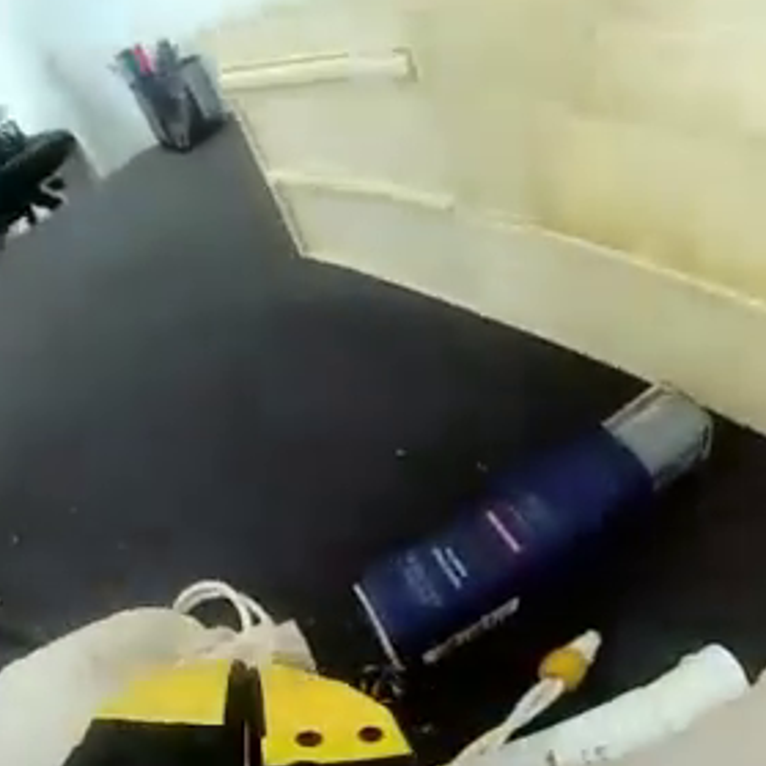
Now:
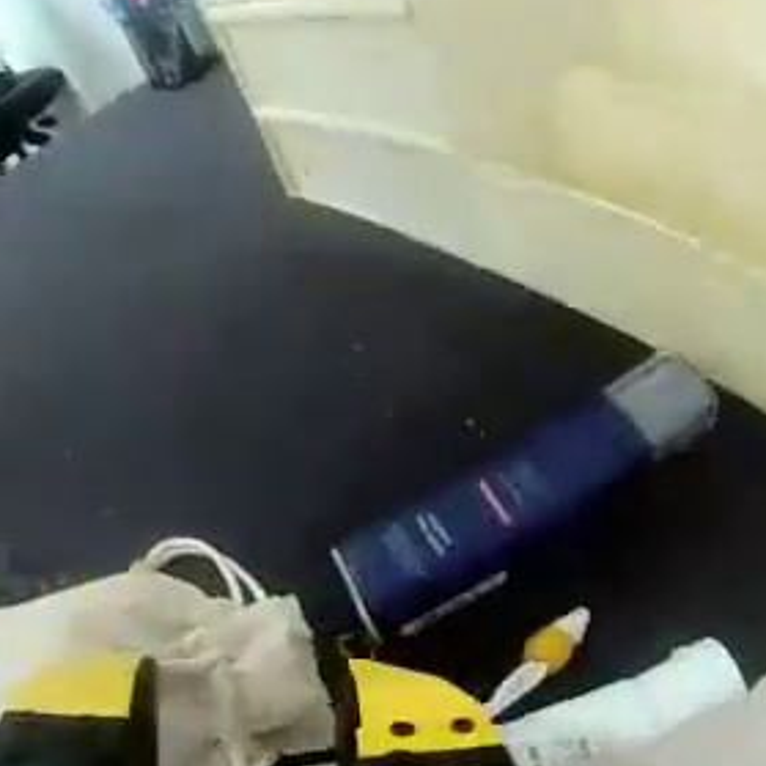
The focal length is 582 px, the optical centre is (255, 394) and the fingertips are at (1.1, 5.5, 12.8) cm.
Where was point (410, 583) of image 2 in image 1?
[428, 613]
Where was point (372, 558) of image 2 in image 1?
[391, 592]
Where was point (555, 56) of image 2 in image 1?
[550, 107]
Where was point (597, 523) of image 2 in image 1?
[602, 548]
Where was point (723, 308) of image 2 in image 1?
[715, 337]
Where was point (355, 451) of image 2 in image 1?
[369, 493]
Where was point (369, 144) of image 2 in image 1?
[376, 203]
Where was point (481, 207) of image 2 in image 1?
[482, 258]
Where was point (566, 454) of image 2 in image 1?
[570, 485]
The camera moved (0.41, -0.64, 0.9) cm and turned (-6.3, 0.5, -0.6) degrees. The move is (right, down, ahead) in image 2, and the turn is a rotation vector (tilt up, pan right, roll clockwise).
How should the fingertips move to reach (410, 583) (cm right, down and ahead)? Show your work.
Same point in image 1: (428, 613)
Lens distortion: too large to triangulate
Estimated depth ~ 13.4 cm
Right of the camera ~ 3.8 cm
Down from the camera ~ 4.6 cm
From the fingertips = (right, down, depth) - fingertips = (3.8, 4.6, 13.4) - (1.1, 5.5, 12.8) = (2.7, -0.9, 0.6) cm
Would the fingertips close on that exact spot? maybe
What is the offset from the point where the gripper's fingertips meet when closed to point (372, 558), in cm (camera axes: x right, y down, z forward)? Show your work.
Same point in image 1: (391, 592)
Lens distortion: too large to triangulate
Estimated depth ~ 14.1 cm
Right of the camera ~ 2.9 cm
Down from the camera ~ 4.2 cm
From the fingertips = (right, down, depth) - fingertips = (2.9, 4.2, 14.1) - (1.1, 5.5, 12.8) = (1.8, -1.3, 1.3) cm
Would the fingertips close on that exact spot? maybe
